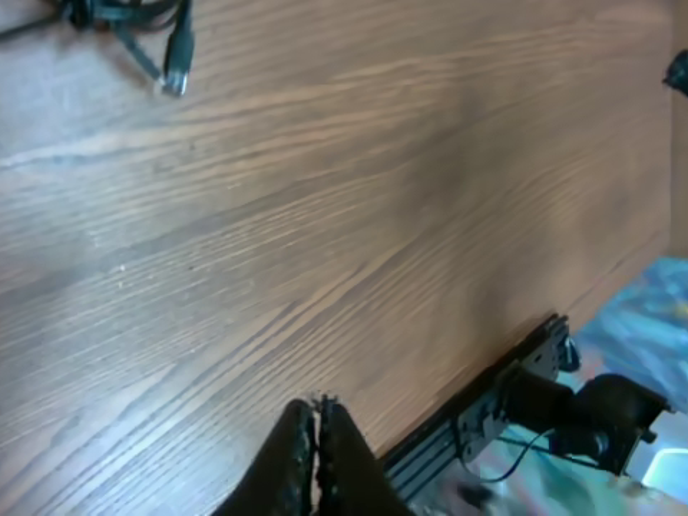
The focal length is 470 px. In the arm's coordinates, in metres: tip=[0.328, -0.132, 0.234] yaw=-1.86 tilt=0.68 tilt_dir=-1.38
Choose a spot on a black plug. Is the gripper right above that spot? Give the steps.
Black plug: pixel (181, 43)
Spot straight below the gripper: (92, 260)
Gap right in the picture ≈ 0.057 m
Gap up in the picture ≈ 0.137 m
Picture right, in the arm's axes = (cos(yaw), sin(yaw)) = (cos(-1.86), sin(-1.86)) = (-0.285, -0.958)
Picture up, in the arm's axes = (-sin(yaw), cos(yaw)) = (0.958, -0.285)
Move = gap right * picture right + gap up * picture up = 0.057 * (-0.285, -0.958) + 0.137 * (0.958, -0.285) = (0.115, -0.094) m
Target = tip + move = (0.328, -0.132) + (0.115, -0.094) = (0.443, -0.226) m
Distance to move = sqrt(0.115^2 + (-0.094)^2) = 0.149 m
Lined up (within 0.02 m)? 0.149 >= 0.02, so no
